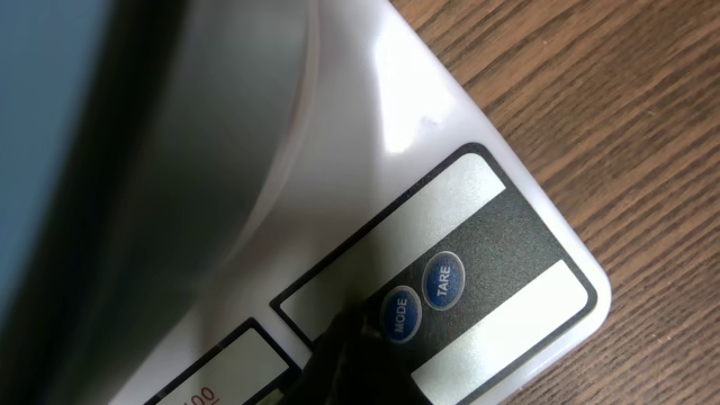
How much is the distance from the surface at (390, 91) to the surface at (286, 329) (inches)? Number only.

3

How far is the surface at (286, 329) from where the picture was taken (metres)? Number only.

0.10

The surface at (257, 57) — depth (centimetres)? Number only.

9

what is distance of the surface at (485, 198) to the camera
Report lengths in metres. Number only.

0.09

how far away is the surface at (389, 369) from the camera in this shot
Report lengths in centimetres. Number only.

7

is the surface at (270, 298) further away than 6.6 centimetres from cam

yes

